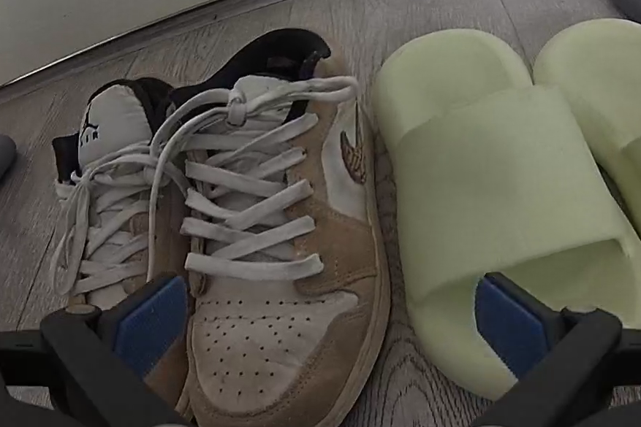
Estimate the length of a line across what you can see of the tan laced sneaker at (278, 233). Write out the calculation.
True span ≈ 8.6 cm
Edges: (192, 241), (377, 225)
Span in the image = √((377 - 192)² + (241 - 225)²) = 186 px
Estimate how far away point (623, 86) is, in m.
0.27
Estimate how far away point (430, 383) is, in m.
0.22
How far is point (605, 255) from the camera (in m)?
0.20
